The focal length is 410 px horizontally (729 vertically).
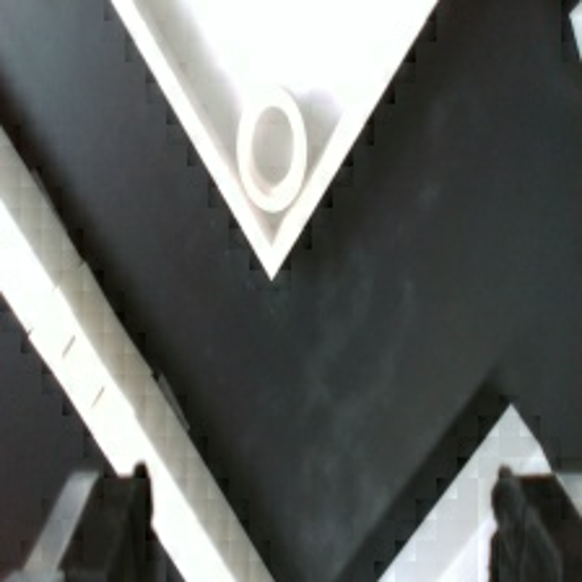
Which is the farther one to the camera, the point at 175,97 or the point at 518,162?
the point at 518,162

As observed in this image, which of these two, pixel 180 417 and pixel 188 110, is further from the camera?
pixel 180 417

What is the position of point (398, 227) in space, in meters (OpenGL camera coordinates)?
(0.057, 0.018, -0.227)

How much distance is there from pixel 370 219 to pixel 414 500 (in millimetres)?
103

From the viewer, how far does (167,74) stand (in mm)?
183

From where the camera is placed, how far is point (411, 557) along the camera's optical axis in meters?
0.241

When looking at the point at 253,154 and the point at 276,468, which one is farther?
the point at 276,468

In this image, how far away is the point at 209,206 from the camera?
222 millimetres

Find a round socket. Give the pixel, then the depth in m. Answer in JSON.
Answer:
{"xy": [274, 144], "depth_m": 0.213}

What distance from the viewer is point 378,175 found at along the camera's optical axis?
22.3 centimetres

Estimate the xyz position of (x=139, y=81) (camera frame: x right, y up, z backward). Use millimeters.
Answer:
(-80, 59, -211)

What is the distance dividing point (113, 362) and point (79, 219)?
4.9 centimetres

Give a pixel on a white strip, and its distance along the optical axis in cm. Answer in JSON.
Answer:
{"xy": [105, 365], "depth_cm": 20.5}

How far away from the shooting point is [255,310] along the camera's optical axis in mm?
231

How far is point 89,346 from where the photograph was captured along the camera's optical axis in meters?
0.202

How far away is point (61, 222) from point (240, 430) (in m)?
0.116

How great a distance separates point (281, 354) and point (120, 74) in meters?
0.119

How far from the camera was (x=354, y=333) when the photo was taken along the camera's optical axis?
0.236 m

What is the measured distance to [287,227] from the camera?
194 mm
